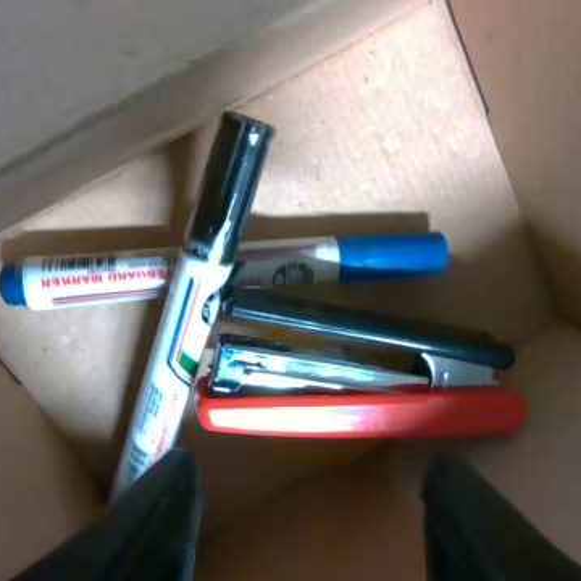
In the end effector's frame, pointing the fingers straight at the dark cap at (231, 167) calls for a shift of 0.6 inches to the left and 1.7 inches up.
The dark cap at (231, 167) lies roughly 2.9 inches from the fingertips.
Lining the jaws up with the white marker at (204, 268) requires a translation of 0.9 inches to the left and 0.8 inches up.
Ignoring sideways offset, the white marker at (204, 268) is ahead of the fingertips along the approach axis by 2.0 inches.
